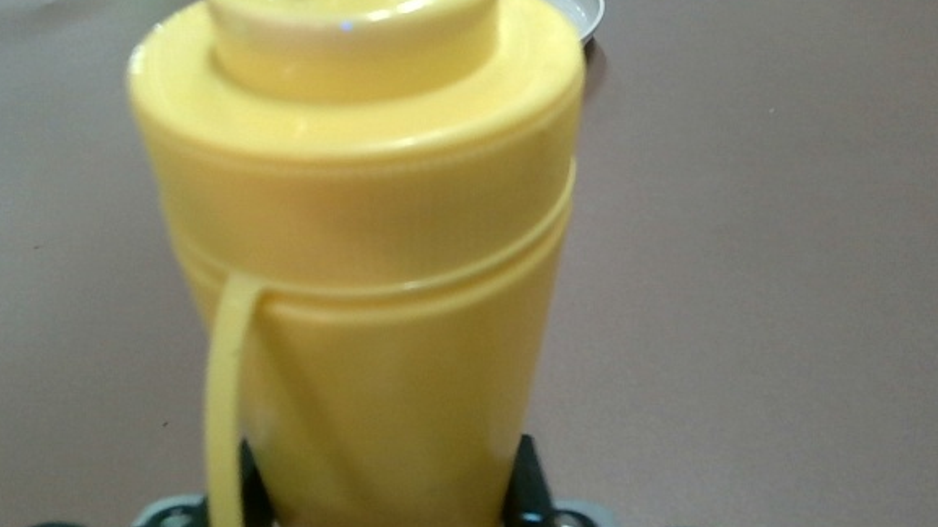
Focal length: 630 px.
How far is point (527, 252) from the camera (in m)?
0.08
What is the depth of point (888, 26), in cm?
40.9
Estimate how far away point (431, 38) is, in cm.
6.7
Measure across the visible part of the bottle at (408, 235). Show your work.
Physical span ≈ 5.1 cm
Endpoints: (171, 235), (563, 235)
Span in the image = 563 - 171 = 392 px
